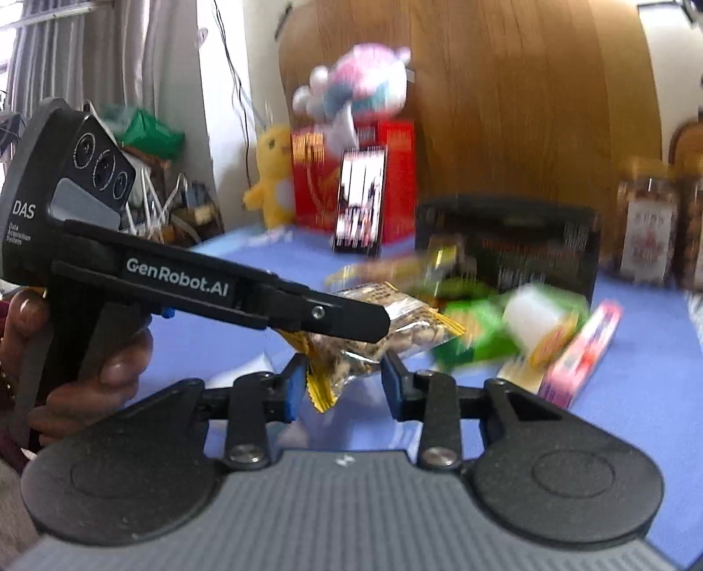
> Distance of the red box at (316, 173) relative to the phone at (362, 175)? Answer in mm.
Looks like 124 mm.
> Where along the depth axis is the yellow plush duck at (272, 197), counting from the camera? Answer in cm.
62.2 cm, roughly.
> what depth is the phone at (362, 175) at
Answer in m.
Close to 0.445 m.
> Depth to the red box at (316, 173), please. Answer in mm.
The depth is 538 mm.
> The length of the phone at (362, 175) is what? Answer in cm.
It's about 15.2 cm long.
